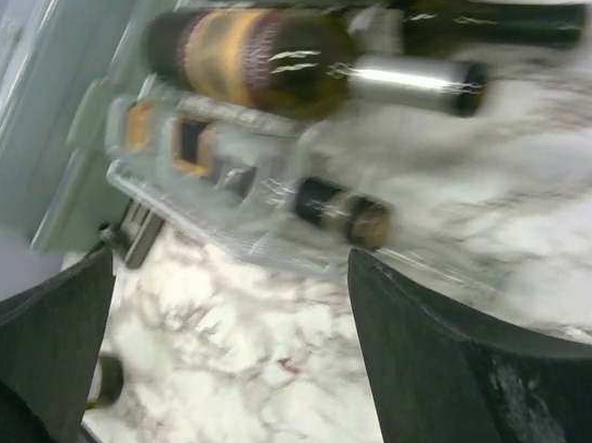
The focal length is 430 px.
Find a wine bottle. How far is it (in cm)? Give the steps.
Position in the image: (287, 62)
Endpoints: (313, 119), (317, 12)
Size in the image = √((317 - 313)² + (119 - 12)²) = 107 px
Real size ≈ 6.7 cm
Depth = focal length · real size / size in the image = 430 · 6.7 / 107 = 26.9 cm
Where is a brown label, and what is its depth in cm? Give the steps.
Position in the image: (214, 51)
Endpoints: (215, 98), (230, 11)
Size in the image = √((230 - 215)² + (98 - 11)²) = 88 px
Real size ≈ 6.4 cm
Depth = focal length · real size / size in the image = 430 · 6.4 / 88 = 31.3 cm
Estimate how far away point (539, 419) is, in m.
0.057
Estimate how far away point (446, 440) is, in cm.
8.0
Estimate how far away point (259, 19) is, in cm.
28.7
